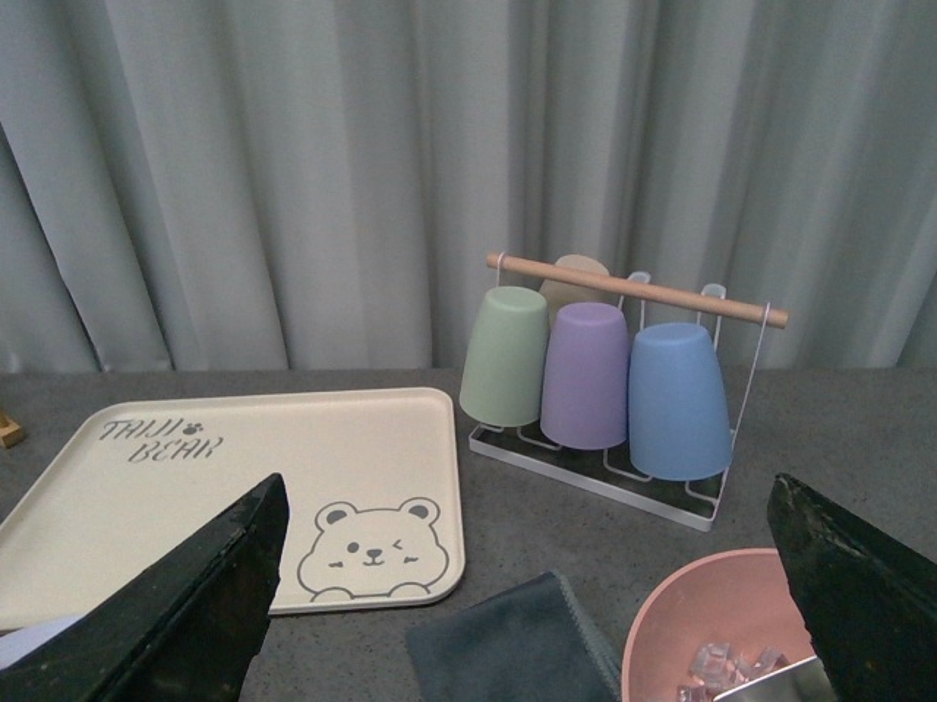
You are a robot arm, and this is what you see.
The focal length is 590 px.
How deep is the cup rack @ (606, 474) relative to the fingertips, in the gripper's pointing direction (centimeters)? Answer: 31.8
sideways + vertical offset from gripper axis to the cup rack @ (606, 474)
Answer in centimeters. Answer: right 11.2 / down 27.7
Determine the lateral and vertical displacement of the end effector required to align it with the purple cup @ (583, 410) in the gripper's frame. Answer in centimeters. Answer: right 8.1 / down 19.5
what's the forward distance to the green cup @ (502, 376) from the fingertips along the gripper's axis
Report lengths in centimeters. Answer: 33.7
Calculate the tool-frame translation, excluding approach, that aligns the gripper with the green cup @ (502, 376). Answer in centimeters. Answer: right 1.9 / down 18.7
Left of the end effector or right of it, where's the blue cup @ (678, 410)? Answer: right
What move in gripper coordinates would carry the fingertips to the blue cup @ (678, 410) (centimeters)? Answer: right 14.2 / down 17.3 / forward 26.9
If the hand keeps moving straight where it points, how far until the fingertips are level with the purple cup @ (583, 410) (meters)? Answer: 0.301
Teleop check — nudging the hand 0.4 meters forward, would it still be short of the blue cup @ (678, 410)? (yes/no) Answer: no
